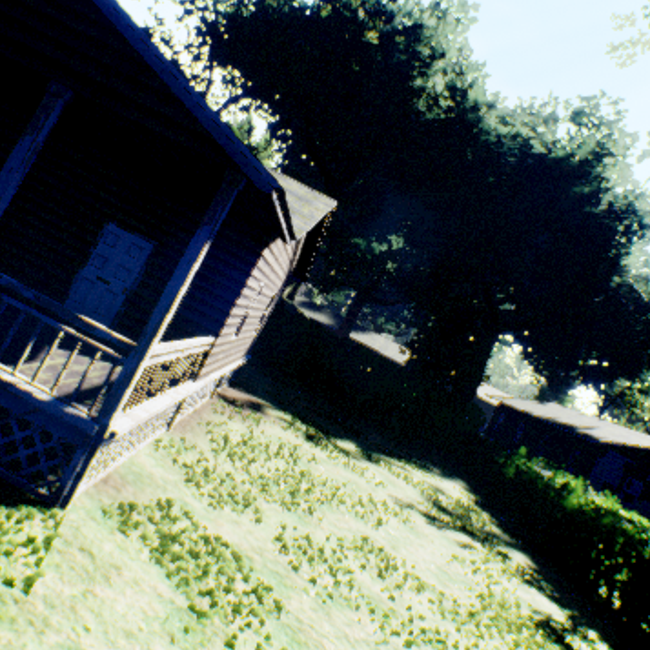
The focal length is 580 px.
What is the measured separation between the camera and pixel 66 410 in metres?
6.93

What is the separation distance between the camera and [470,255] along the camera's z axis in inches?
1628

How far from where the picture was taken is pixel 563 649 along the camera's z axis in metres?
11.7

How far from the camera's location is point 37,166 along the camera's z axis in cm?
1191

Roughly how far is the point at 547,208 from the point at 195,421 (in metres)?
30.0

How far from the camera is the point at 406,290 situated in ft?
173

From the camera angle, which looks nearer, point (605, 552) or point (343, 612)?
point (343, 612)

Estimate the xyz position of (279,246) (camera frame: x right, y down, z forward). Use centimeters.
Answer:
(-112, -201, 1424)

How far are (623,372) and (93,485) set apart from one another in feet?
137

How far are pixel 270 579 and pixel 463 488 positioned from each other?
1790 cm

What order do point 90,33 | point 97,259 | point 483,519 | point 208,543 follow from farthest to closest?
point 483,519
point 97,259
point 208,543
point 90,33

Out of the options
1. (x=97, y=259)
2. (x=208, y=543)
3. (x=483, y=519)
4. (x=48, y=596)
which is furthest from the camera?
(x=483, y=519)

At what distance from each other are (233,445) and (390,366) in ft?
57.2

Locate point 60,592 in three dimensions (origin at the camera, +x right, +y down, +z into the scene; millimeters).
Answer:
(-2452, 2432, 5752)

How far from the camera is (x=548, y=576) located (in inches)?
672

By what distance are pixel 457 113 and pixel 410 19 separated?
39.6 feet

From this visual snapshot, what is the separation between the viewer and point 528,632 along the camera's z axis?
1140 centimetres

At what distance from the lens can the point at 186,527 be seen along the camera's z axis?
8.27 metres

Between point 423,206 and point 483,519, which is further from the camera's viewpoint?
point 423,206

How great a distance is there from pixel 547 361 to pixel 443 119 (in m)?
18.6

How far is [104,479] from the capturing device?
8.47m

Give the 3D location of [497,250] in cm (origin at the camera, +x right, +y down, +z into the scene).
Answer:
(1269, -570, 4244)

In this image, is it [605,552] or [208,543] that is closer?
[208,543]
